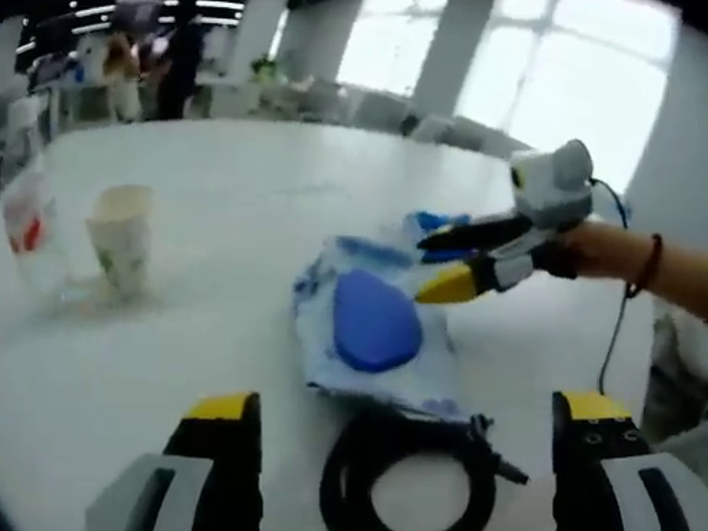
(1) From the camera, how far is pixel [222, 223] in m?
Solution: 0.341
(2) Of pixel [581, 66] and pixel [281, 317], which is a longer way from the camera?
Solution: pixel [581, 66]
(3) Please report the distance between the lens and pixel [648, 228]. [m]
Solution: 1.315
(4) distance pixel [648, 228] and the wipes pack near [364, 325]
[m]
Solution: 2.261
